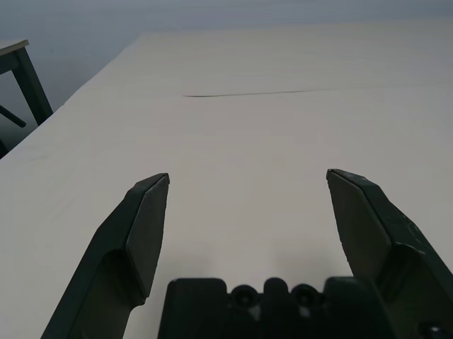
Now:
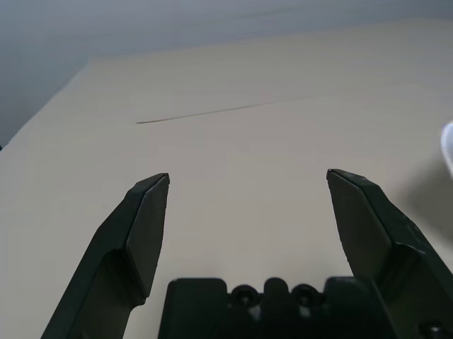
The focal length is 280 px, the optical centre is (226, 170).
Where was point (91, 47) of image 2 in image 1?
[147, 21]
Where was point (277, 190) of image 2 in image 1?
hidden
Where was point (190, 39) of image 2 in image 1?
[247, 20]
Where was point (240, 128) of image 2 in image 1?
[300, 111]
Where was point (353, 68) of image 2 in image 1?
[428, 61]
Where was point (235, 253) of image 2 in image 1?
[298, 239]
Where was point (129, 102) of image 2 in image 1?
[183, 76]
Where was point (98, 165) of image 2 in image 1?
[151, 133]
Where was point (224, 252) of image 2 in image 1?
[285, 236]
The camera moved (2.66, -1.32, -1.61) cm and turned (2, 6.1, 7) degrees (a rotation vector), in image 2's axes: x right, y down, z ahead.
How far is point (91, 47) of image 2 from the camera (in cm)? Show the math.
In image 1: (147, 21)
Lens distortion: small
With the camera's turn undone = (147, 21) rotated by (-2, -6.1, -7) degrees = (98, 40)
Parallax in x = 98 − 91 = 7 px, too small to triangulate
Depth ≈ 76.9 cm
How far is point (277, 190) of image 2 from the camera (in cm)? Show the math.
In image 1: hidden, so can't triangulate
Depth ≈ 25.8 cm
